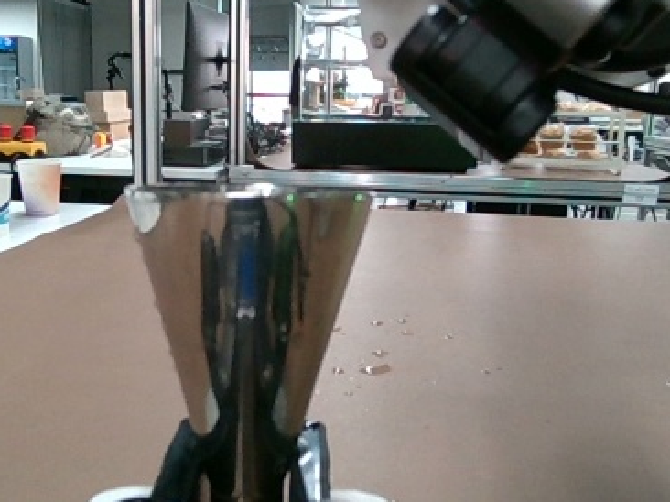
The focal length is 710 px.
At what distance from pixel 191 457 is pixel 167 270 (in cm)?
5.0

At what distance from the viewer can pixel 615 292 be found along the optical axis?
2.464 ft

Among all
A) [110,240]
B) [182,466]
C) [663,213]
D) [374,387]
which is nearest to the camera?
[182,466]

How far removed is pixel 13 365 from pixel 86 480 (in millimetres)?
176

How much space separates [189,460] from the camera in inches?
5.59

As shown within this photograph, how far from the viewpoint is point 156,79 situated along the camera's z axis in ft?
3.923

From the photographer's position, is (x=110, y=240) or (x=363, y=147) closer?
(x=110, y=240)

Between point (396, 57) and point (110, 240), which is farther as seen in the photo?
point (110, 240)

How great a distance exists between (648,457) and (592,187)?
4.833 feet

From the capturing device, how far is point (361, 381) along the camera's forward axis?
49.7 centimetres

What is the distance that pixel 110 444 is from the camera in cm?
39.4

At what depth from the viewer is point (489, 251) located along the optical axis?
0.921 metres

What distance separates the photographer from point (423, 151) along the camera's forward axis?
73.77 inches

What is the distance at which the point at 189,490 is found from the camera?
133mm

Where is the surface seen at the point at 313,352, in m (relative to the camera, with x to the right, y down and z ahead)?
(-0.004, 0.017, 0.119)

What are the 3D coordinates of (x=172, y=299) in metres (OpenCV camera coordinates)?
(-0.026, 0.008, 0.114)

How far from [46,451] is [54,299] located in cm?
29.6

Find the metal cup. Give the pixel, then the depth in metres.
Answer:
(246, 321), 0.112 metres
